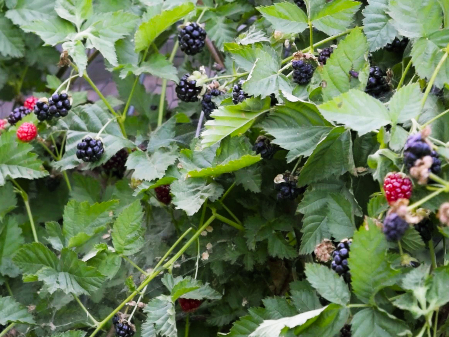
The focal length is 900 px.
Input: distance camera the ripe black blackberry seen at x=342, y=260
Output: The depth is 61.2 centimeters.
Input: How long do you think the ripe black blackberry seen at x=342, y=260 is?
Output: Approximately 2.6 centimeters.
